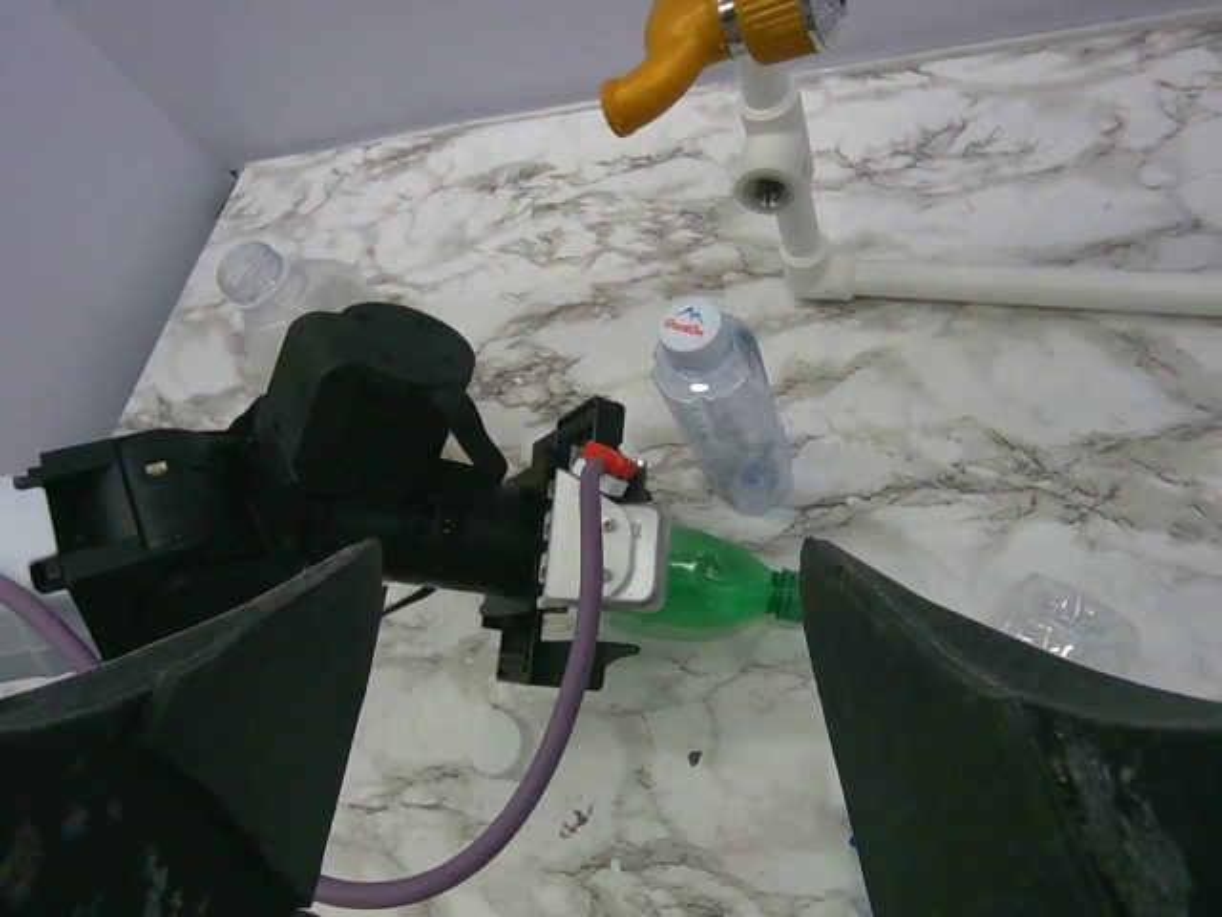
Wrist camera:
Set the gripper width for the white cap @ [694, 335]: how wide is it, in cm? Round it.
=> Approximately 3 cm.
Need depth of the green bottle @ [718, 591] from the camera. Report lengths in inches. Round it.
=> Approximately 17 in.
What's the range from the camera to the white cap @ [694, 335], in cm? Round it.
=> Approximately 35 cm.
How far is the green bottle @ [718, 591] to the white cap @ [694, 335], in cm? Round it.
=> Approximately 16 cm.
